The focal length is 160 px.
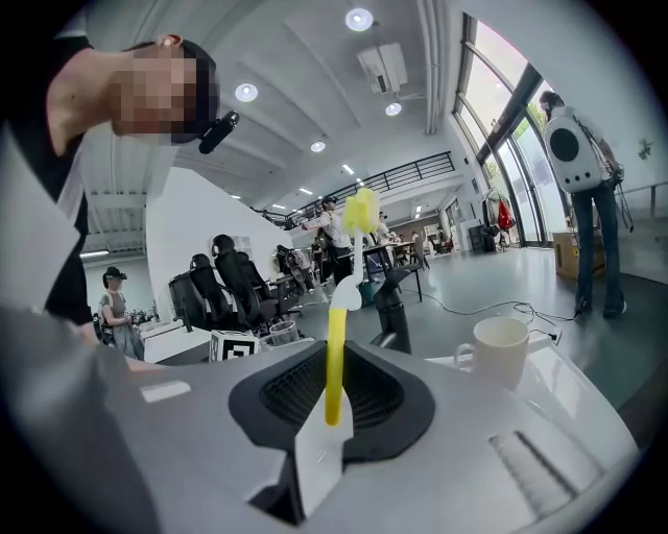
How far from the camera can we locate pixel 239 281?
1121 mm

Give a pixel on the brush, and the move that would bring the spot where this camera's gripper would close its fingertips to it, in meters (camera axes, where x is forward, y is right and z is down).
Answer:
[334, 356], offset (-0.004, 0.005, 0.013)

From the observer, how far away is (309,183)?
23.190 feet

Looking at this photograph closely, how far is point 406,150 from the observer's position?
4.693 meters

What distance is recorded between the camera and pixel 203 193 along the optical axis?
272.7 centimetres

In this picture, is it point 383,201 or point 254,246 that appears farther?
point 383,201

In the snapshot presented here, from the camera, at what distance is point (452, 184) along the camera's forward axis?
416.8 cm

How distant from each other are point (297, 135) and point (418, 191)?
5039 mm

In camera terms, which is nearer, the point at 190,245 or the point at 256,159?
the point at 190,245

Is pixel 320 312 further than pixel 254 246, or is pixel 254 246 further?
pixel 254 246

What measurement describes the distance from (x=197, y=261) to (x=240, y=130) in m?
5.627

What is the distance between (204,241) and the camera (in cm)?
265.3

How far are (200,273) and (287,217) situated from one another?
698.7cm

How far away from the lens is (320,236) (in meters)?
2.260

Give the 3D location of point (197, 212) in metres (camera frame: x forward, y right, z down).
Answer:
(2.585, -2.924, -1.099)

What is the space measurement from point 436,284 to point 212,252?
2794 millimetres

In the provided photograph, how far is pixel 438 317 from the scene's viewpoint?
4.148 feet

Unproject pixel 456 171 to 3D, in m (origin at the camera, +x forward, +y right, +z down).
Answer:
(3.945, 3.903, -3.029)
